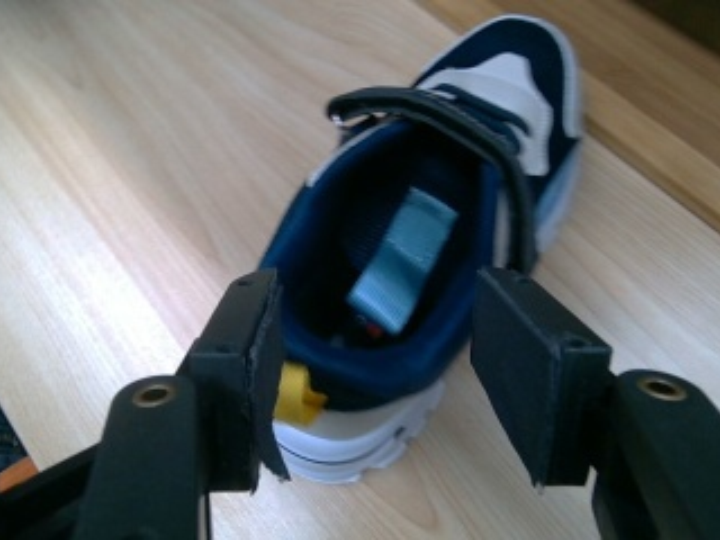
- Estimate the real-world distance between pixel (568, 466) and pixel (106, 286). (Unit: cm)
= 23
- Range to pixel (568, 466) (cm)?
= 8
- Need depth of pixel (412, 219) from the camera. (Unit: cm)
= 18
- Which is the more distant of pixel (106, 286) and pixel (502, 295)?
= pixel (106, 286)
- So which is further, pixel (253, 388) or pixel (646, 187)?
= pixel (646, 187)
- how far apart pixel (412, 219) and pixel (646, 187)
(Unit: cm)
= 14
